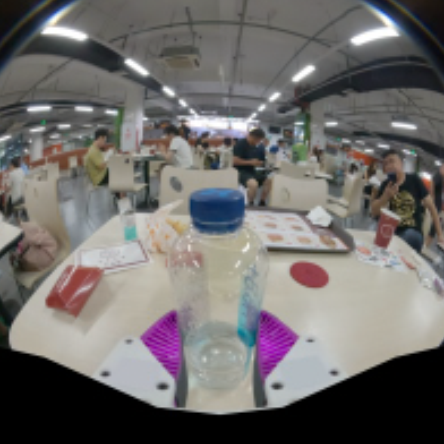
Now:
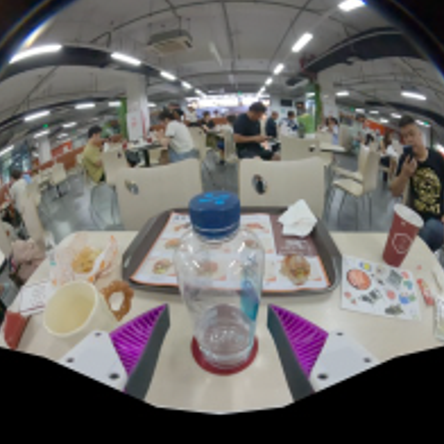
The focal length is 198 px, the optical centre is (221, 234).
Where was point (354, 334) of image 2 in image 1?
[371, 272]
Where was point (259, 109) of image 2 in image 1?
[259, 135]
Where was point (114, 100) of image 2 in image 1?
[111, 109]
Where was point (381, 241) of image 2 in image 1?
[372, 235]
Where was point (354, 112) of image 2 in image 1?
[340, 142]
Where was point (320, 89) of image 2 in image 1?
[310, 119]
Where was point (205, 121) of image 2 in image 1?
[200, 141]
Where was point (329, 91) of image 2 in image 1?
[319, 121]
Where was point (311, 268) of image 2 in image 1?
[335, 242]
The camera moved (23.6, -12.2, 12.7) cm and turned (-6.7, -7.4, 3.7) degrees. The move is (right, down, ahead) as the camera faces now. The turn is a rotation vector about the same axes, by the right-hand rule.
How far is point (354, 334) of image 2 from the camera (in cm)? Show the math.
Same point in image 1: (371, 272)
Lens distortion: too large to triangulate
Estimated depth ≈ 21.7 cm
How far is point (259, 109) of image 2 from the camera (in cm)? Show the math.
Same point in image 1: (259, 135)
Lens distortion: too large to triangulate
Estimated depth ≈ 204.1 cm
